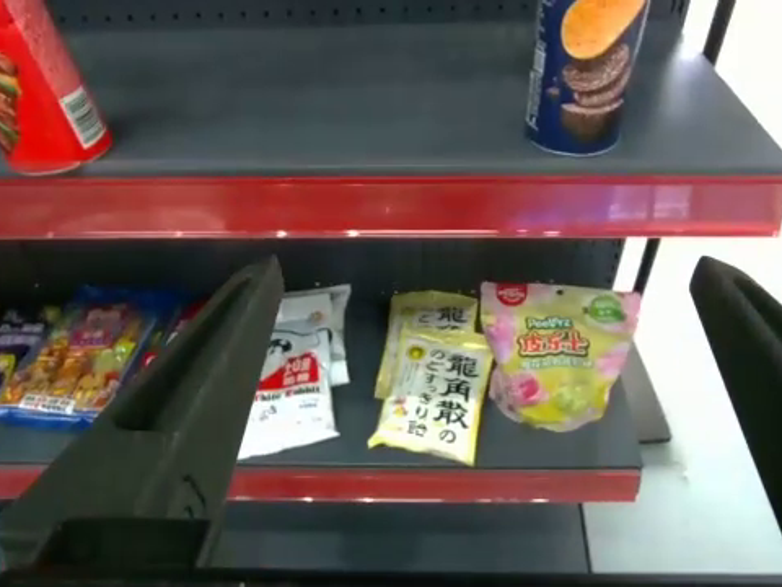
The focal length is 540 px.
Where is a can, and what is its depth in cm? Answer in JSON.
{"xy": [592, 30], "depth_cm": 30.1}
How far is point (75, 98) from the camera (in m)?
0.35
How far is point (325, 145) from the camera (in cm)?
37.3
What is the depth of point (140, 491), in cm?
6.7
